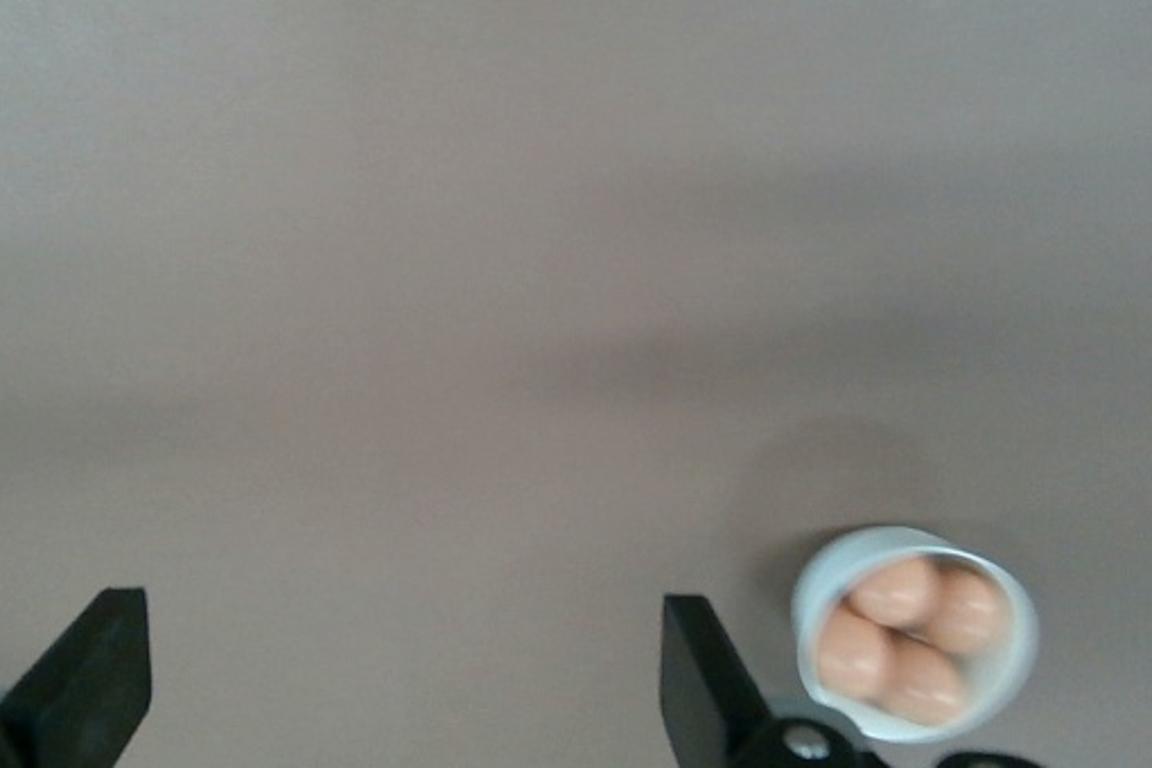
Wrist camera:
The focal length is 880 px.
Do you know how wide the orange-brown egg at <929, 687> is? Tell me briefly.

The orange-brown egg at <929, 687> has a width of 1.6 in.

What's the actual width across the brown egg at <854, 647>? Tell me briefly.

From the image, the width of the brown egg at <854, 647> is estimated at 1.7 in.

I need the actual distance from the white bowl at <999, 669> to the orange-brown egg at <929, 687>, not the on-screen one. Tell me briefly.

The white bowl at <999, 669> and the orange-brown egg at <929, 687> are 1.8 in apart.

